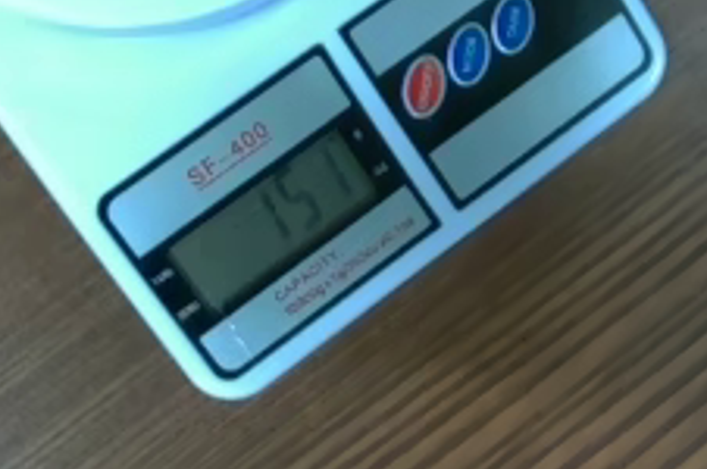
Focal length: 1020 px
width of the display @ 301,204 in scene: 2 centimeters
the display @ 301,204 maximum length: 5 centimeters
depth of the white scale @ 273,142: 25 centimeters
